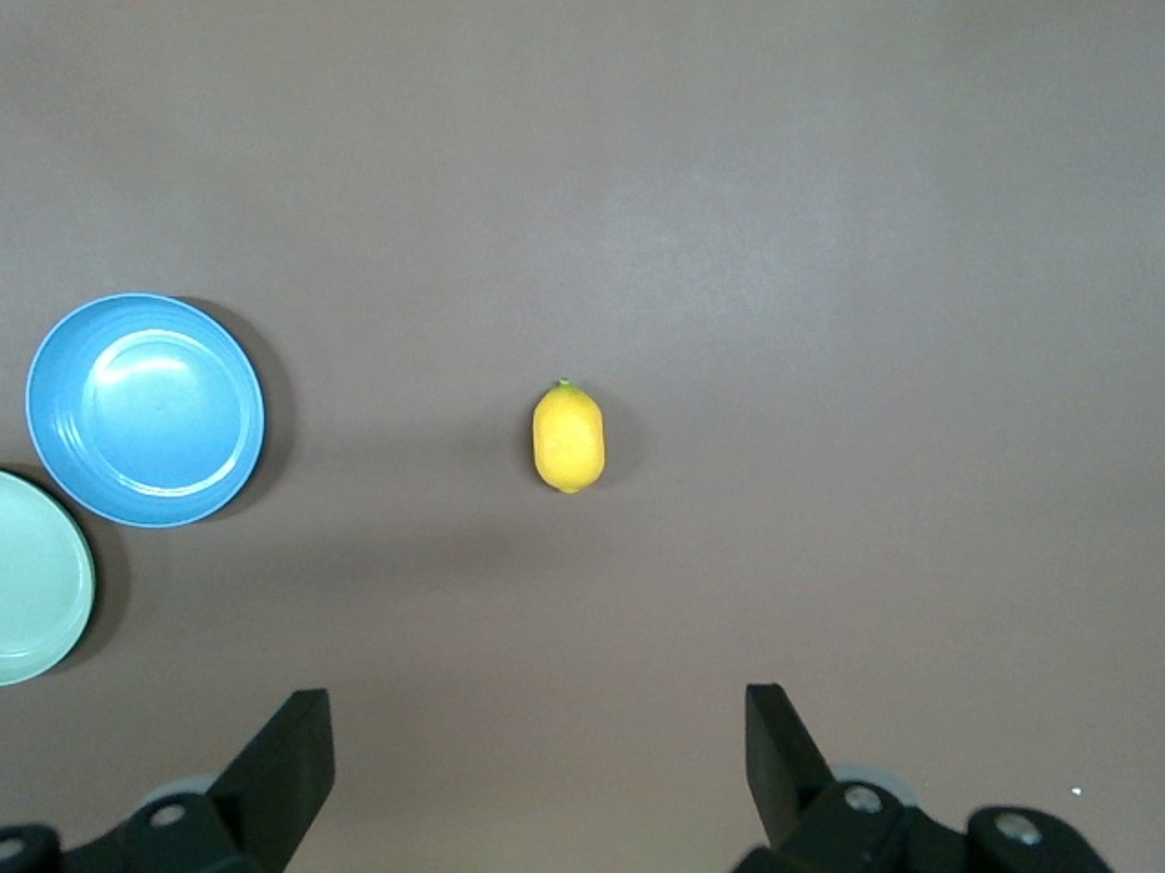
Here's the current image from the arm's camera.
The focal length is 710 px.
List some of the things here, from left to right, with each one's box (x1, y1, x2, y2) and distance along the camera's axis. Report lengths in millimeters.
mint green plate: [0, 471, 95, 686]; 616 mm
blue plate: [25, 293, 264, 527]; 598 mm
yellow lemon: [533, 380, 604, 493]; 555 mm

